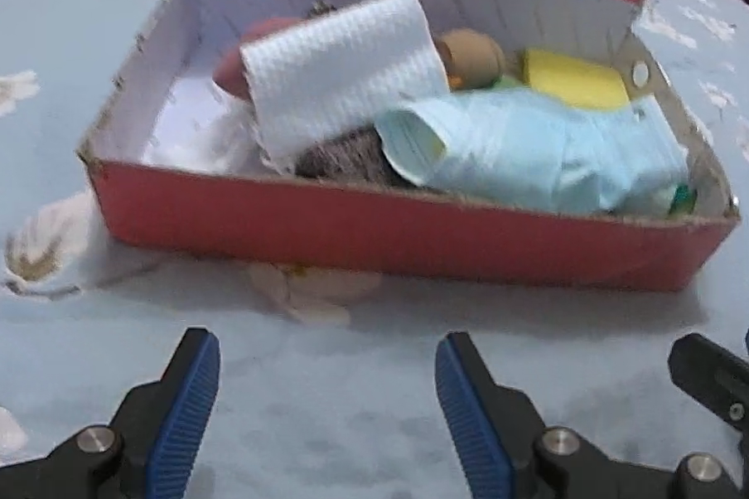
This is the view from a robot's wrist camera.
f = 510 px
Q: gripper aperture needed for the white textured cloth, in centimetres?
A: 4.7cm
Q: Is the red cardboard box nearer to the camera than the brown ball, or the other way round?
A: the red cardboard box
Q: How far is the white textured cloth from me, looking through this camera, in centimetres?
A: 18.8cm
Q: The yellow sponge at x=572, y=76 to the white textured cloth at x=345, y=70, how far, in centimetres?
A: 16.2cm
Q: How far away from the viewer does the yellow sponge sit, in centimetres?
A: 26.7cm
